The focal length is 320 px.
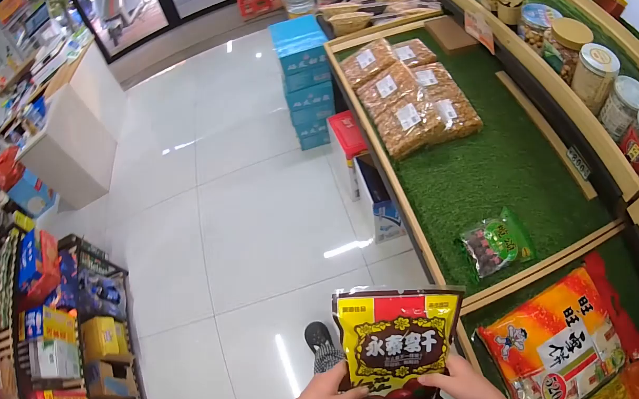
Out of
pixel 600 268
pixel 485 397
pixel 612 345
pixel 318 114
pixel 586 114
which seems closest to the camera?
pixel 485 397

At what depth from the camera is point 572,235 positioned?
2.320 ft

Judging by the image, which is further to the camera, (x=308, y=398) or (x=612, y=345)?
(x=612, y=345)

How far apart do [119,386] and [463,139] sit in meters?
1.874

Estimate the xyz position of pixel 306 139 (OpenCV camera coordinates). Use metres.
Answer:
(-0.080, -0.335, 1.794)

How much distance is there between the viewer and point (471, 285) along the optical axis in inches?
29.41

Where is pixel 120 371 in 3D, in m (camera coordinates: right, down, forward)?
(-1.056, 0.808, 1.229)

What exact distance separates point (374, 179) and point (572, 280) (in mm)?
856

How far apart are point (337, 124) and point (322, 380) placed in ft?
3.882

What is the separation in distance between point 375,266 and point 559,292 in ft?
3.098

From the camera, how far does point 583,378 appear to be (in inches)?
19.66

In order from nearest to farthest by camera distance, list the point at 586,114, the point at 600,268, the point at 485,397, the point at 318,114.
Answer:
1. the point at 485,397
2. the point at 586,114
3. the point at 600,268
4. the point at 318,114

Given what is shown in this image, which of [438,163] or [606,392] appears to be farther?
[438,163]

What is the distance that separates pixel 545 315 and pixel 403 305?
496mm

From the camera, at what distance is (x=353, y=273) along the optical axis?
5.048 feet

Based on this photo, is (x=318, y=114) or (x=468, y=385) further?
(x=318, y=114)

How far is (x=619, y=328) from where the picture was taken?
1.732ft

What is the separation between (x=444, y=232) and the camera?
84.6 cm

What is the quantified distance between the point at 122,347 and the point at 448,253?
162.2 cm

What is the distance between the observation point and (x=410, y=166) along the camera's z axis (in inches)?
37.93

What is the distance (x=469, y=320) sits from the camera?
705 mm

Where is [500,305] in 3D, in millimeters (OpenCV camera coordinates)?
(469, 275, 711)

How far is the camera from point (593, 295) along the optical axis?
1.887 feet
